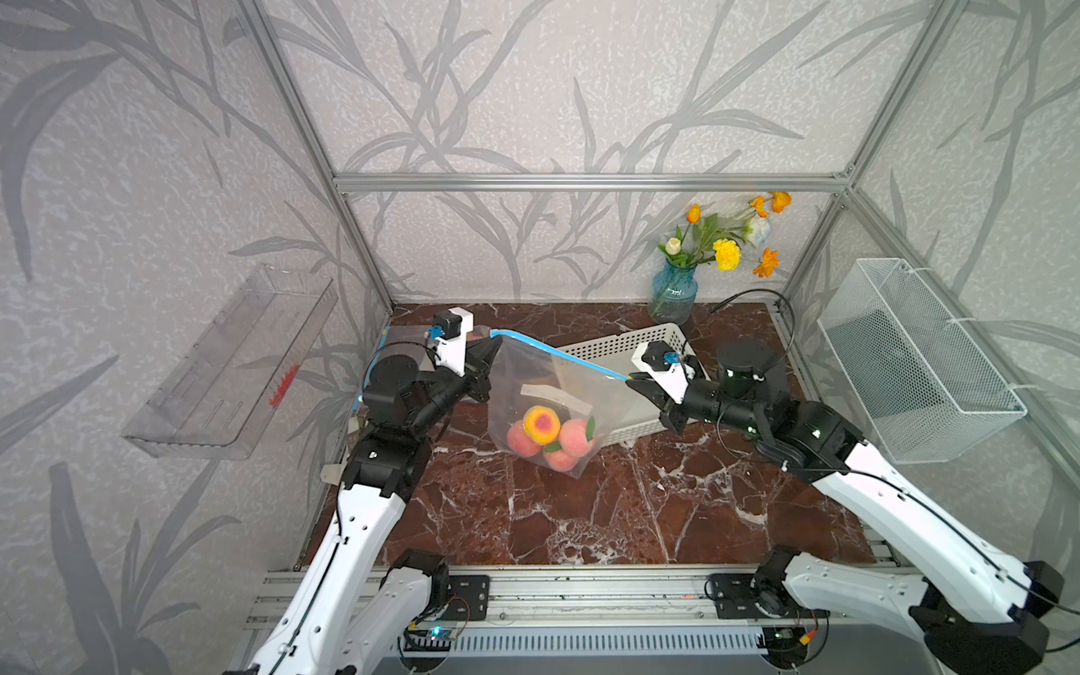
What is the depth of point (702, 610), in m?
0.742
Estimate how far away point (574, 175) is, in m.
0.972
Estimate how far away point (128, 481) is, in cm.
54.1
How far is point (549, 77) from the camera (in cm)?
82.2
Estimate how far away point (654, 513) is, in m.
0.852
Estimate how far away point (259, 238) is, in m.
0.767
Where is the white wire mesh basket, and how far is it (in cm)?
(942, 403), 61.0 cm
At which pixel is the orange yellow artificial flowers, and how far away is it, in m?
(719, 242), 0.950 m
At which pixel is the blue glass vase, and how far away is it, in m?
(675, 289), 1.109 m
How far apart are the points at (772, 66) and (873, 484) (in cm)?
78.4
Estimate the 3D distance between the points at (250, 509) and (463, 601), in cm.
41.9
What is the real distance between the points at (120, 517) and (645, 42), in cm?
109.0
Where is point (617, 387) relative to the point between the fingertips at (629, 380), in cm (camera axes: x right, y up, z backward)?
-1.7, -1.1, -0.4
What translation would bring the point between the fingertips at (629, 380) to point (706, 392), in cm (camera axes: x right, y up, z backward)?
8.7, -0.5, 10.2
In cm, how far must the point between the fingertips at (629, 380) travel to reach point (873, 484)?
32.3
